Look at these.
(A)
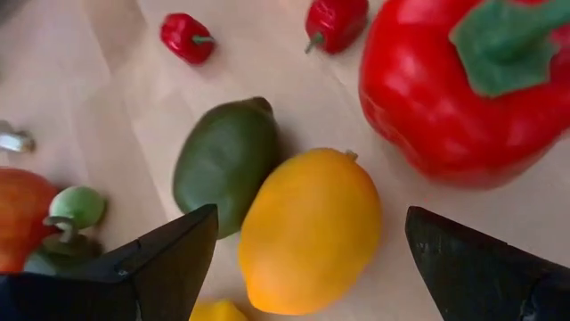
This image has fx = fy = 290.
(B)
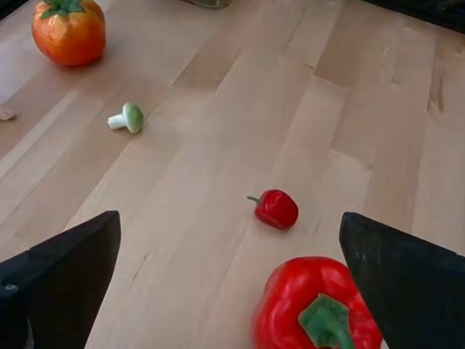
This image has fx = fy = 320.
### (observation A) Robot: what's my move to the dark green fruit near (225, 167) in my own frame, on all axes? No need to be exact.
Travel 4 cm to the left, 1 cm up and 3 cm forward.

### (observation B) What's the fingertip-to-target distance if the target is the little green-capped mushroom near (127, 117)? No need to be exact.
Looks like 23 cm.

